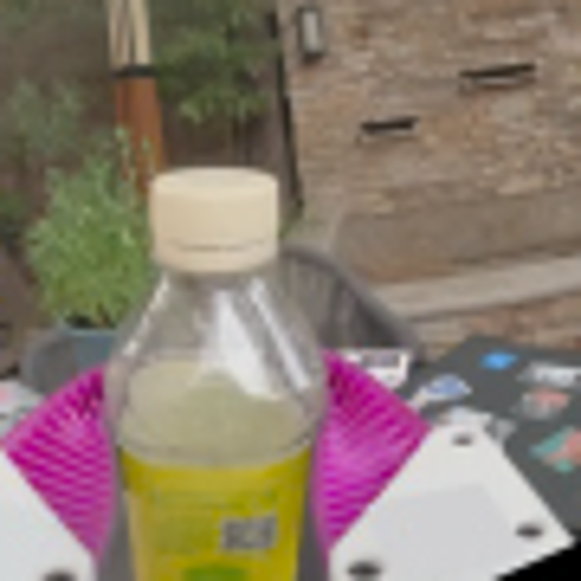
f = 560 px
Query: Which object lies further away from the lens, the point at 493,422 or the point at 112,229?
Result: point at 112,229
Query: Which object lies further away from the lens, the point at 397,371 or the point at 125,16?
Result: point at 125,16
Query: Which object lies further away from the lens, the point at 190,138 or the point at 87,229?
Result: point at 190,138
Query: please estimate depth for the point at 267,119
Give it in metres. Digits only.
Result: 2.839
